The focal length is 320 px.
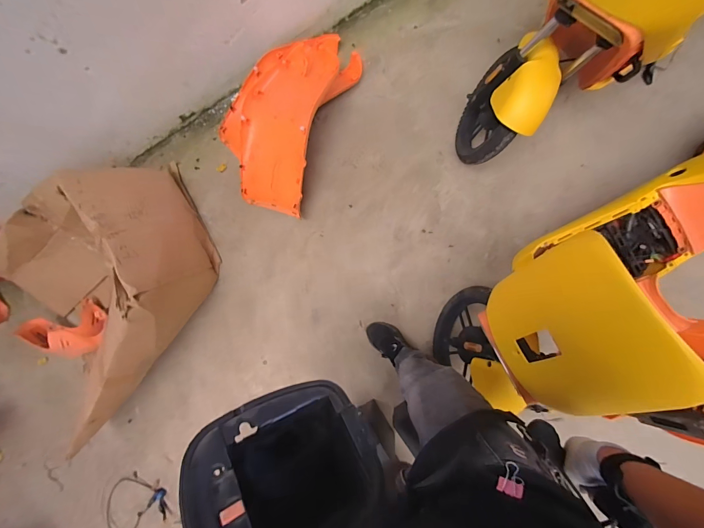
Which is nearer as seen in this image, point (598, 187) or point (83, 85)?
point (83, 85)

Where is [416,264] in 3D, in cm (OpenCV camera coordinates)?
(26.4, -0.1, 130.7)

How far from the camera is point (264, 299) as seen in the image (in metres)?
1.386

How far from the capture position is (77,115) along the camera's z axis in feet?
3.844

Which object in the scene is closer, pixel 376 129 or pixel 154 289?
pixel 154 289

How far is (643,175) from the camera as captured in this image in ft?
4.064

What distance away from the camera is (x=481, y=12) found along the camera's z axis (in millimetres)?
1311

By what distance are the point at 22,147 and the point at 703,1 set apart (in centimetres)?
203.3

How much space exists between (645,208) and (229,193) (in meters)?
1.519

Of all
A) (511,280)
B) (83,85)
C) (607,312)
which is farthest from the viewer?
(83,85)

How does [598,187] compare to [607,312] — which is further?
[598,187]

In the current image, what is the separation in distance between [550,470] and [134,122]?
1.674 m

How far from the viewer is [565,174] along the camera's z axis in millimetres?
1267

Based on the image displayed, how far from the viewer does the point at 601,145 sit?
1.255 m

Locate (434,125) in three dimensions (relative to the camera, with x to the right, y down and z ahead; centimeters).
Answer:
(34.1, -57.5, 131.5)

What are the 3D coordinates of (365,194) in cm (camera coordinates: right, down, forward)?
(5.6, -29.3, 134.2)

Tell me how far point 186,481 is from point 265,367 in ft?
3.121

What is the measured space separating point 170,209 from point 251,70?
2.110 feet

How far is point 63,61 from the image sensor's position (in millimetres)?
969

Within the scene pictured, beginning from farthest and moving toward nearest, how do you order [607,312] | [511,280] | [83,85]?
[83,85], [511,280], [607,312]

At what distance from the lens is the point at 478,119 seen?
1.200 metres

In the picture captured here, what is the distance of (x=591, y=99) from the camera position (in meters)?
1.244

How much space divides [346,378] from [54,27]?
1.463m
